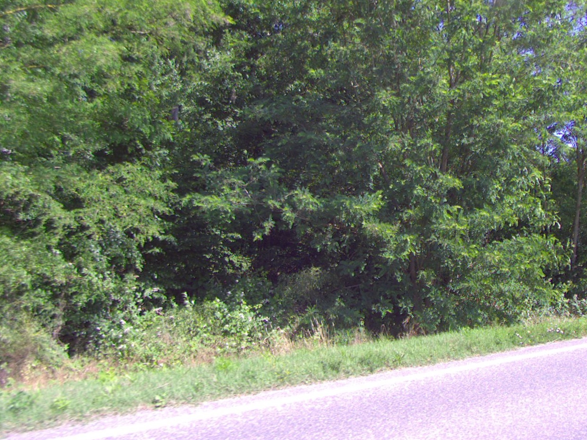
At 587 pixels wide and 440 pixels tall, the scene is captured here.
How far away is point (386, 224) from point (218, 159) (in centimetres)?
689

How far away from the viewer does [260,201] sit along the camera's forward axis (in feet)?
29.5

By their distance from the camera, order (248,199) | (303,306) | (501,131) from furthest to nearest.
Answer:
1. (303,306)
2. (248,199)
3. (501,131)

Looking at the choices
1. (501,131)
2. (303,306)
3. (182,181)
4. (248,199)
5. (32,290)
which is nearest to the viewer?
(32,290)

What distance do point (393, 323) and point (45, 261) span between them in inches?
322

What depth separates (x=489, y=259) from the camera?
840 cm

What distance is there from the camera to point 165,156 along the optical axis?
12362mm

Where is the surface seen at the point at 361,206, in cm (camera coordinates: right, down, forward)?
(125, -24, 850)

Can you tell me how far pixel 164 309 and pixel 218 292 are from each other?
1274 mm

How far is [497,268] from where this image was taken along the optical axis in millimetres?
8973

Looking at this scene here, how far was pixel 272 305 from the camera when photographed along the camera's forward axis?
10.3 meters

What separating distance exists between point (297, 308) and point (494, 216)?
15.9 ft

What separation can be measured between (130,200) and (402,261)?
5663mm

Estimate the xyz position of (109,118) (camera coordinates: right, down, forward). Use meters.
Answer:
(-3.52, -1.87, 9.25)

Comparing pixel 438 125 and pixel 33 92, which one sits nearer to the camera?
pixel 33 92

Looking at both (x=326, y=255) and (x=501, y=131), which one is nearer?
(x=501, y=131)

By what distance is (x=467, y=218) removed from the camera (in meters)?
8.97

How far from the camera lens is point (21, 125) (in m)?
7.41

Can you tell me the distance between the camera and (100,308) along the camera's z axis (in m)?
9.90

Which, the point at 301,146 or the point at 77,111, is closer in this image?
the point at 77,111

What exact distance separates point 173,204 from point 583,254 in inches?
443

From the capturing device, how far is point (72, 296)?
8.11 metres

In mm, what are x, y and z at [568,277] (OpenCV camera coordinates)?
(8114, 1631, 13231)
